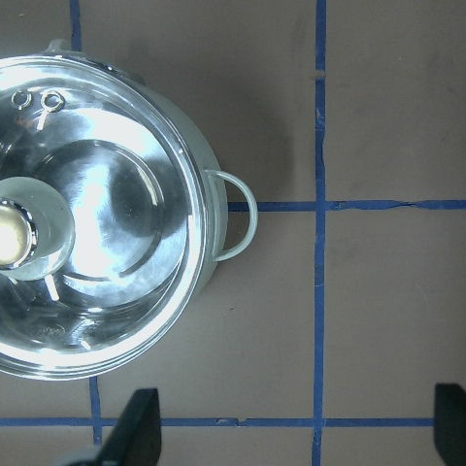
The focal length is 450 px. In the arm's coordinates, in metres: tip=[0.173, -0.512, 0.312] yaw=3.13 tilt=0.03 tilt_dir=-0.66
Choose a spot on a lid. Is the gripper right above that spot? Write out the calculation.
Lid: at (49, 118)
Spot straight below the gripper: (281, 267)
Offset right in the picture ≈ -0.197 m
Offset up in the picture ≈ 0.144 m
Picture right, in the arm's axes = (cos(yaw), sin(yaw)) = (cos(3.13), sin(3.13)) = (-1.000, 0.012)
Picture up, in the arm's axes = (-sin(yaw), cos(yaw)) = (-0.012, -1.000)
Move = offset right × picture right + offset up × picture up = -0.197 × (-1.000, 0.012) + 0.144 × (-0.012, -1.000) = (0.195, -0.146) m
Goal = tip + move = (0.173, -0.512) + (0.195, -0.146) = (0.368, -0.658) m
Length of the move = √(0.195² + (-0.146)²) = 0.244 m
Lined up (within 0.02 m)? 0.244 ≥ 0.02, so no
